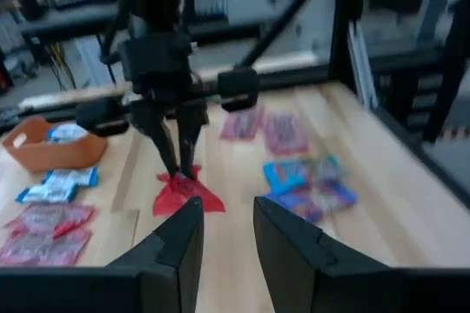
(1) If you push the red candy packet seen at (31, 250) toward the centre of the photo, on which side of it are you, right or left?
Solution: left
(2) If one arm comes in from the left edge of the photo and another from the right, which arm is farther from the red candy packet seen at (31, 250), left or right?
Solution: right
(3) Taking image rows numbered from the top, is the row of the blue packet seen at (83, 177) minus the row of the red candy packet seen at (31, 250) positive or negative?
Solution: negative
